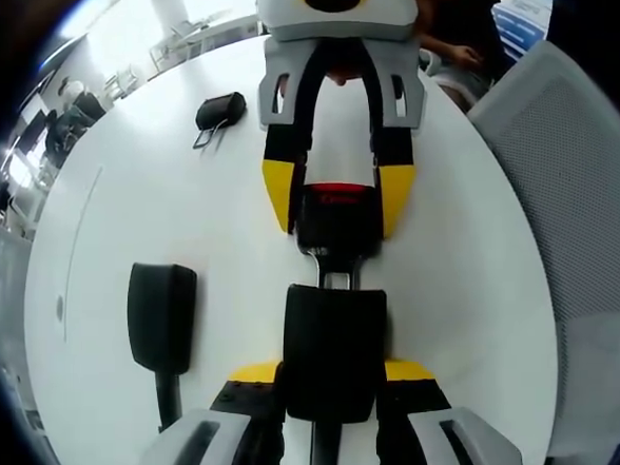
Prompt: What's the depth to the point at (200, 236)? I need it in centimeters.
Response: about 15.6 cm

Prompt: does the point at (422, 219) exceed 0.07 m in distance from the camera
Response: yep

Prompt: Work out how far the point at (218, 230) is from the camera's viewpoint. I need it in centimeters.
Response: about 15.7 cm

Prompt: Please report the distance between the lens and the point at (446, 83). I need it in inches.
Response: about 21.1 in

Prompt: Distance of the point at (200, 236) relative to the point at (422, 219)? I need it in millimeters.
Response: about 163 mm

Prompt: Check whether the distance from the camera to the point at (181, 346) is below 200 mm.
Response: yep

